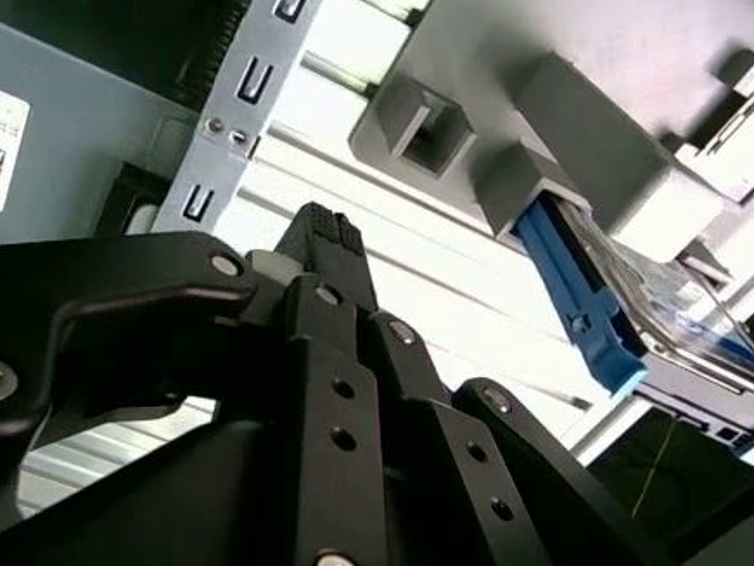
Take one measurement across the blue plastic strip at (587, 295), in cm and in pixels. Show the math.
Actual size ≈ 2.1 cm
Opposite edges: (557, 311), (605, 287)
Size in the image = √((605 − 557)² + (311 − 287)²) = 54 px
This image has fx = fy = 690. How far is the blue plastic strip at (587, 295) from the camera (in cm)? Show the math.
Distance from the camera = focal length × actual size ÷ size in the image = 690 × 2.1 ÷ 54 = 26.8 cm
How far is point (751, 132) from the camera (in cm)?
33.2
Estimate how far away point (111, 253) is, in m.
0.10
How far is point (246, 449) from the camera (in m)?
0.09
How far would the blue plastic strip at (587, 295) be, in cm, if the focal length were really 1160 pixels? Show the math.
Distance from the camera = focal length × actual size ÷ size in the image = 1160 × 2.1 ÷ 54 = 45.1 cm
